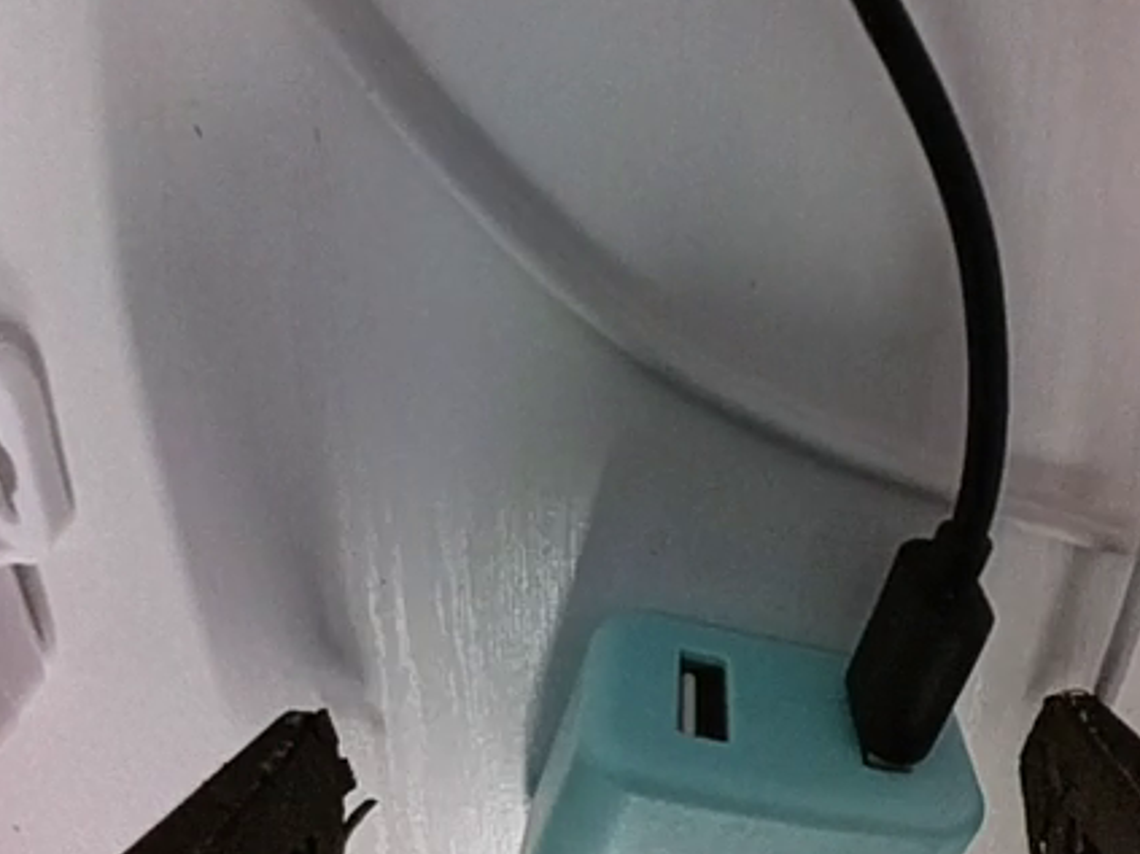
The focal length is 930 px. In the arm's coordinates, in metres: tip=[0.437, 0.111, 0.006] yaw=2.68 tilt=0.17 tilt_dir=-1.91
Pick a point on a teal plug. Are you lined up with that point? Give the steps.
Teal plug: at (712, 809)
Where the gripper would land: (683, 770)
Offset right in the picture ~ 0.003 m
Offset up in the picture ~ 0.014 m (measured in the arm's xy plane; from this camera angle, the point appears below the landing spot)
Picture right, in the arm's axes = (cos(yaw), sin(yaw)) = (cos(2.68), sin(2.68)) = (-0.895, 0.445)
Picture up, in the arm's axes = (-sin(yaw), cos(yaw)) = (-0.445, -0.895)
Move = offset right * picture right + offset up * picture up = 0.003 * (-0.895, 0.445) + 0.014 * (-0.445, -0.895) = (-0.009, -0.011) m
Goal = tip + move = (0.437, 0.111) + (-0.009, -0.011) = (0.428, 0.100) m
Distance to move = sqrt((-0.009)**2 + (-0.011)**2) = 0.014 m
Lined up (within 0.02 m)? 0.014 < 0.02, so yes
